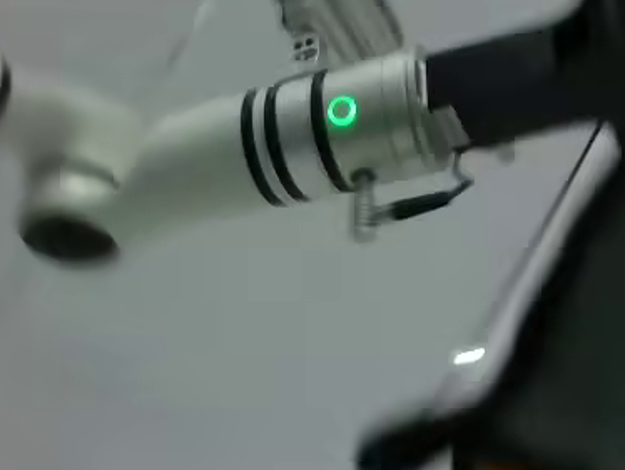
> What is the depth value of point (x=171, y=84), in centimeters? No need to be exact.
81 cm
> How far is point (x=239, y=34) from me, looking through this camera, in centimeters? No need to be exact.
84 cm
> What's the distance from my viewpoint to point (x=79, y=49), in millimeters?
775 mm
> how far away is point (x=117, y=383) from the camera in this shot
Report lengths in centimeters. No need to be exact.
78 cm
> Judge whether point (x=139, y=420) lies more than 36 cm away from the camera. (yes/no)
yes
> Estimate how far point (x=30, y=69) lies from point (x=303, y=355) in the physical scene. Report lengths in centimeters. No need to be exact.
32 cm
